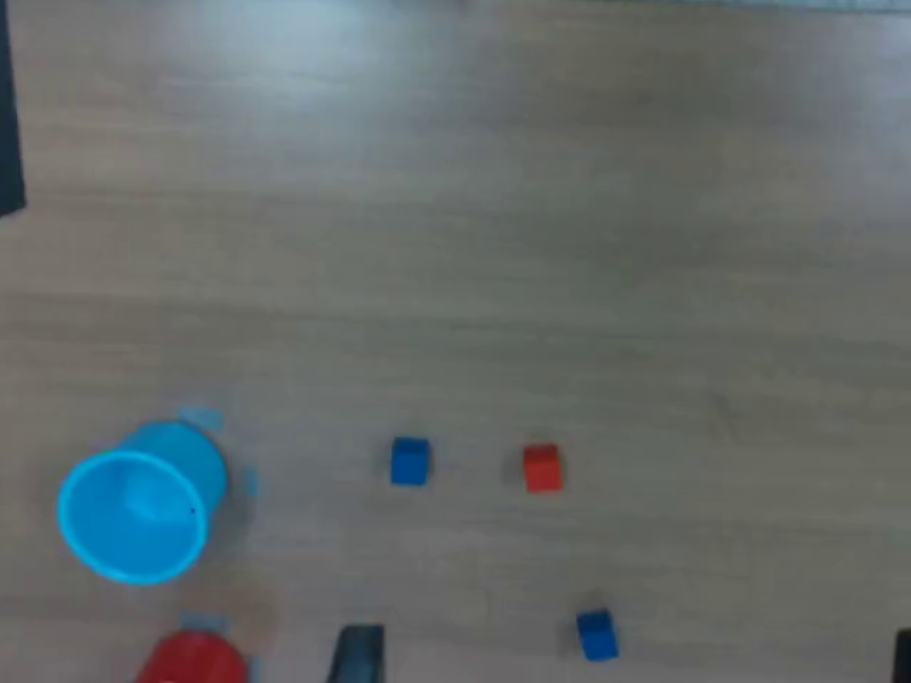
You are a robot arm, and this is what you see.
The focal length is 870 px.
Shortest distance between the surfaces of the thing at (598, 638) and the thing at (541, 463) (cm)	12.0
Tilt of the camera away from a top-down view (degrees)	18
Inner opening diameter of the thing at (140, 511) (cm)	9.0
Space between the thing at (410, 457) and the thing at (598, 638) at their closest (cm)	16.8
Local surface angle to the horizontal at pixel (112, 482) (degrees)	78
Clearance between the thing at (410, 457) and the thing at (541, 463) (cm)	6.7
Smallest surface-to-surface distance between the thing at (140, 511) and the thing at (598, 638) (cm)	27.8
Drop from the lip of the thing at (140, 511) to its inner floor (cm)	7.1
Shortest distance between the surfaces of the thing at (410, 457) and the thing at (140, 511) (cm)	11.6
